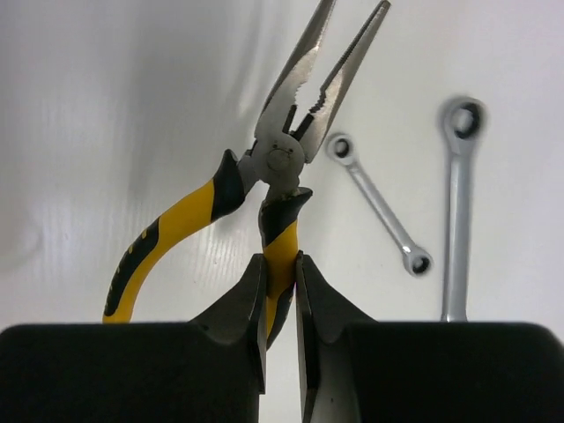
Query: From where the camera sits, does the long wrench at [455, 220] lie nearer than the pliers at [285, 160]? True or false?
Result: false
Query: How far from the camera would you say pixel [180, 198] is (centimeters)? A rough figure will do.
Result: 23 centimeters
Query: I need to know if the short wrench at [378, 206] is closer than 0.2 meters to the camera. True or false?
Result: false
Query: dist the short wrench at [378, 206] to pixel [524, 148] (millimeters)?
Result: 126 millimeters
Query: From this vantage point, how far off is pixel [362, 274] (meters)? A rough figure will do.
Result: 0.27 meters
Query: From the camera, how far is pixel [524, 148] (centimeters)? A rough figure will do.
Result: 26 centimeters
